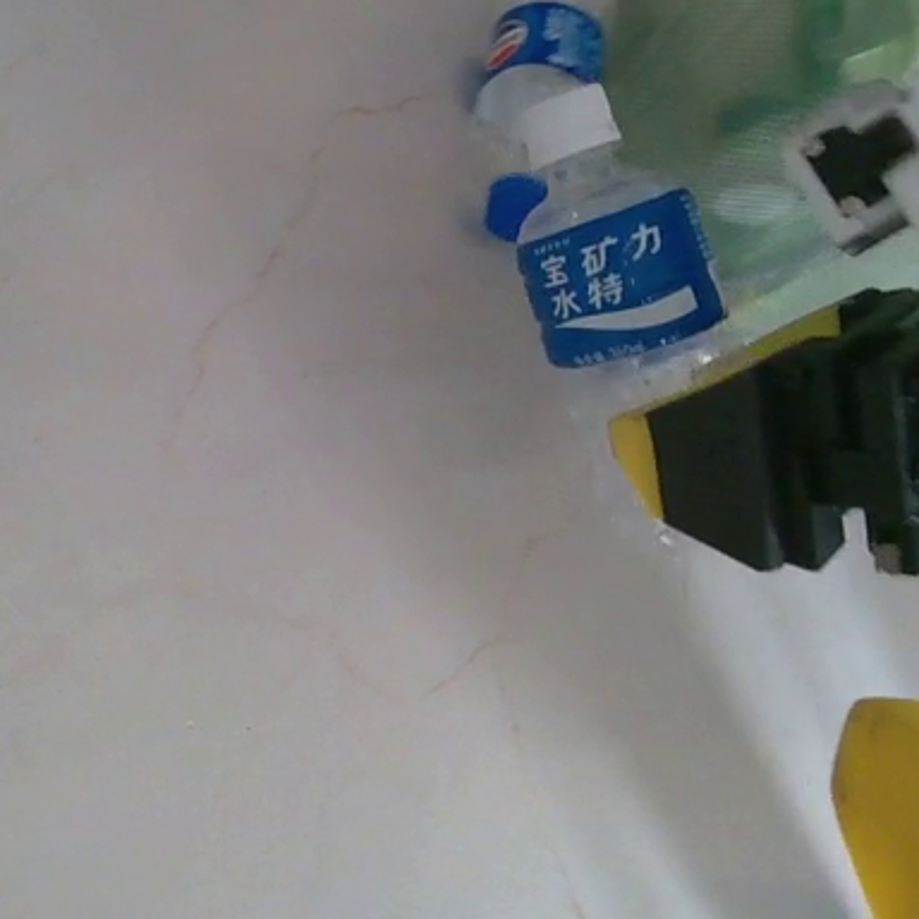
Would the fingertips undershoot the bottle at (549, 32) if the gripper advanced 71 centimeters? Yes or no? Answer: no
Which vertical direction in the image takes the gripper toward the bottle, down or up? Answer: up
which way from the bottle are the jaws in the image, right or left? Answer: left
